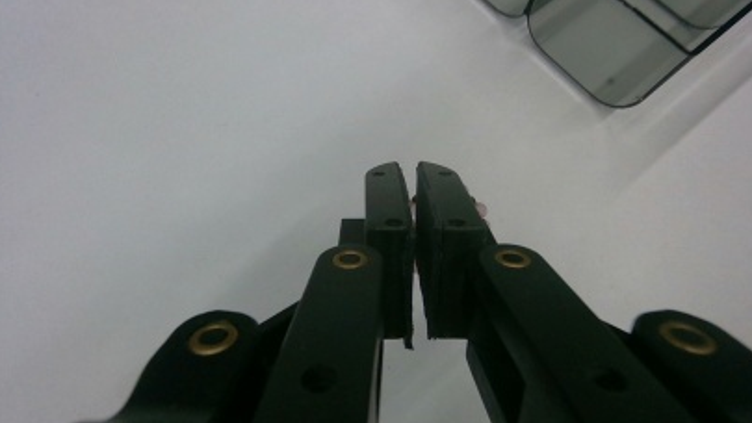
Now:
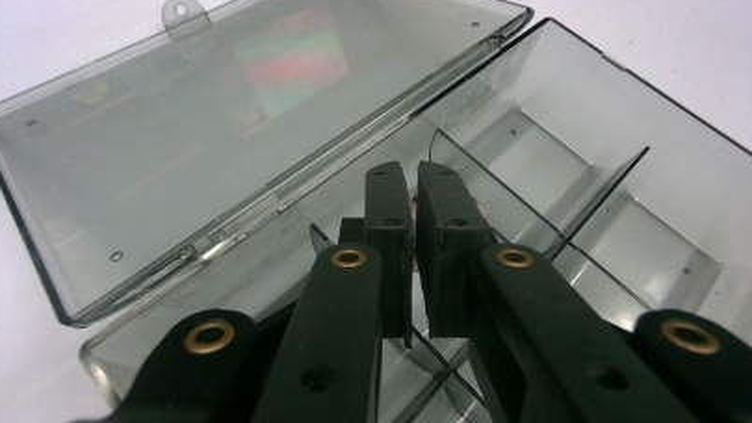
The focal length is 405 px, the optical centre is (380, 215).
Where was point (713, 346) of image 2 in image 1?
on the gripper
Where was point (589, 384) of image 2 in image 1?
on the gripper
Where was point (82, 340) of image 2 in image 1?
out of view
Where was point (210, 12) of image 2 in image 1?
out of view
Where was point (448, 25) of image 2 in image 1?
out of view
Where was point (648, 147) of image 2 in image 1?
out of view
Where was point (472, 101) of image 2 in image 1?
out of view
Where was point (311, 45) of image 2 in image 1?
out of view
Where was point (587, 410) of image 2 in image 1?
on the gripper
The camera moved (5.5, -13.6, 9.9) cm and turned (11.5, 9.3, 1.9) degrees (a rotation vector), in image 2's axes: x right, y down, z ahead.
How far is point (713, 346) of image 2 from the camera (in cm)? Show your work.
In image 1: it moves with the camera, so can't triangulate
Estimated depth ≈ 5.8 cm
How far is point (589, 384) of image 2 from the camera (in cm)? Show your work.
In image 1: it moves with the camera, so can't triangulate
Estimated depth ≈ 5.0 cm
